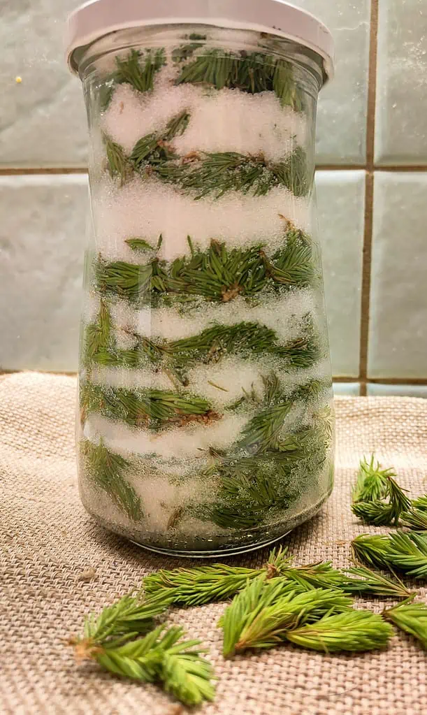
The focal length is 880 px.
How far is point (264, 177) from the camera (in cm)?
23.4
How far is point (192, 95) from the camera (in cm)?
22.6
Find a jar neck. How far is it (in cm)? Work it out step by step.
Pixel: (205, 40)
Edges: (80, 49), (321, 58)
Apparent size = √((321 - 80)² + (58 - 49)²) = 241 px
Physical size ≈ 6.3 cm
Depth = focal length · physical size / apparent size = 880 · 6.3 / 241 = 23.0 cm
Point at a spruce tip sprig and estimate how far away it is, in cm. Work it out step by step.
Pixel: (274, 612)
Edges: (223, 629), (342, 593)
Apparent size = √((342 - 223)² + (629 - 593)²) = 124 px
Physical size ≈ 3.0 cm
Depth = focal length · physical size / apparent size = 880 · 3.0 / 124 = 21.3 cm
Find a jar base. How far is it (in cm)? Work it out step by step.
Pixel: (221, 549)
Edges: (105, 528), (317, 513)
Apparent size = √((317 - 105)² + (528 - 513)²) = 213 px
Physical size ≈ 6.1 cm
Depth = focal length · physical size / apparent size = 880 · 6.1 / 213 = 25.2 cm
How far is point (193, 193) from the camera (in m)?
0.229
